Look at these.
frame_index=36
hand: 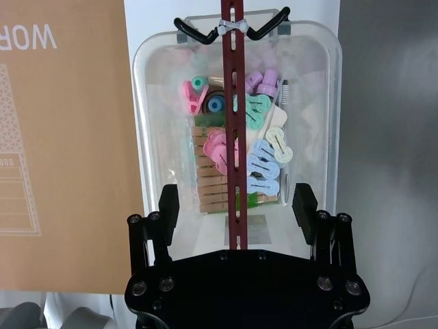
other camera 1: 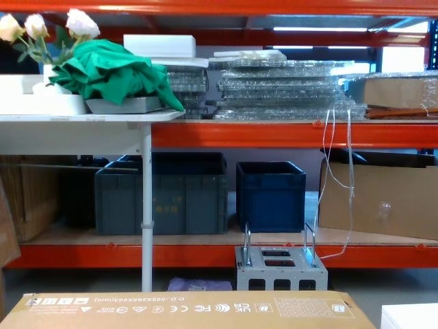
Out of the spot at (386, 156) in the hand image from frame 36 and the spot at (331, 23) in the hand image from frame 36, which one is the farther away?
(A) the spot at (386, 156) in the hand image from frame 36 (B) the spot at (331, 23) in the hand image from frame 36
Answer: (A)
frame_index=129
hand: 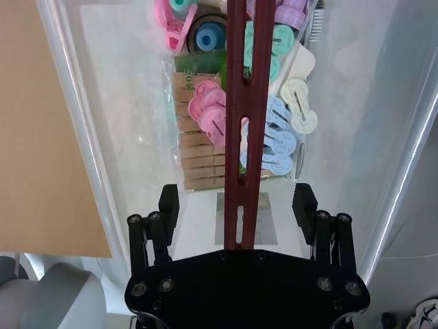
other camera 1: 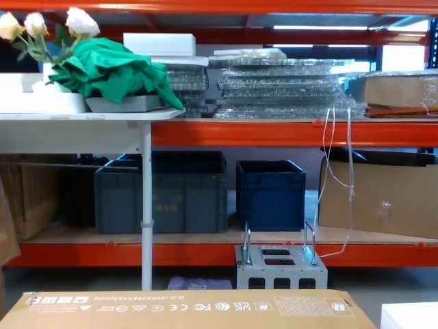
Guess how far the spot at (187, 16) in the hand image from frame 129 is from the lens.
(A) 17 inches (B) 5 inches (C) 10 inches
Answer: (C)
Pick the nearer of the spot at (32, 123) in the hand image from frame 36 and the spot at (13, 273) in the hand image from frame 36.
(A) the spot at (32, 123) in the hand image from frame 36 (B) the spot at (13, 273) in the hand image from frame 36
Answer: (A)
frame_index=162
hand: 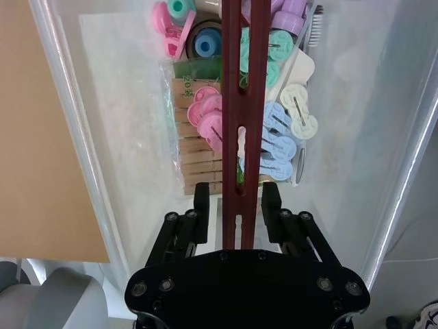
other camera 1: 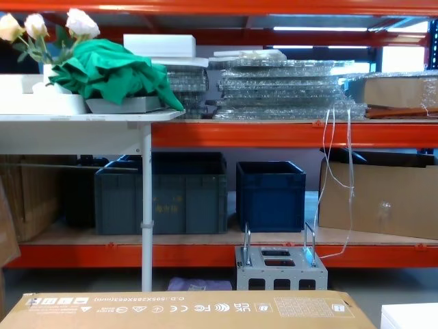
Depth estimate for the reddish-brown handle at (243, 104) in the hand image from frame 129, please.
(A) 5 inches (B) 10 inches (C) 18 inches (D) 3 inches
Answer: (A)
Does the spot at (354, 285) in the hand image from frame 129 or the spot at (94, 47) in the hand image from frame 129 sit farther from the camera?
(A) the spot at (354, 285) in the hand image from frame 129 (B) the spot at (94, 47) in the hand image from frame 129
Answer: (B)
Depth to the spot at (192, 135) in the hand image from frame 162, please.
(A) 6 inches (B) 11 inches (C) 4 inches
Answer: (B)
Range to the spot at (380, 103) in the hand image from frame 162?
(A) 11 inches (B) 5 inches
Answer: (A)
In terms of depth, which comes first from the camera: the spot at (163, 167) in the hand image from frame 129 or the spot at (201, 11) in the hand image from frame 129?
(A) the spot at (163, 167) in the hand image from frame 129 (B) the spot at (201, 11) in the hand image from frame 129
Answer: (B)
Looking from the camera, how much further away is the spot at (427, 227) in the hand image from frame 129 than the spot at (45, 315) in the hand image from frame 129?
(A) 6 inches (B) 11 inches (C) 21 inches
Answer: (C)
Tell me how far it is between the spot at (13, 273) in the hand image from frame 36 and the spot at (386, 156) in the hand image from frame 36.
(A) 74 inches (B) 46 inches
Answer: (B)
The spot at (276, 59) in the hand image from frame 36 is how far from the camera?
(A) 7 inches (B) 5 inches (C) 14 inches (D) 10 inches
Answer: (C)
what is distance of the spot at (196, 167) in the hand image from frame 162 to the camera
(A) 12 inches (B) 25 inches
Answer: (A)
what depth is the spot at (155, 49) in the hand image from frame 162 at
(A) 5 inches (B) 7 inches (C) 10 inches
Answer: (C)
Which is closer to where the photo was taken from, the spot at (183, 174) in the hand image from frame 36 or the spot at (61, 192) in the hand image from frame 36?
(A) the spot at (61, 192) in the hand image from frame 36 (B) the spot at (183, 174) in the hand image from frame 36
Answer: (B)
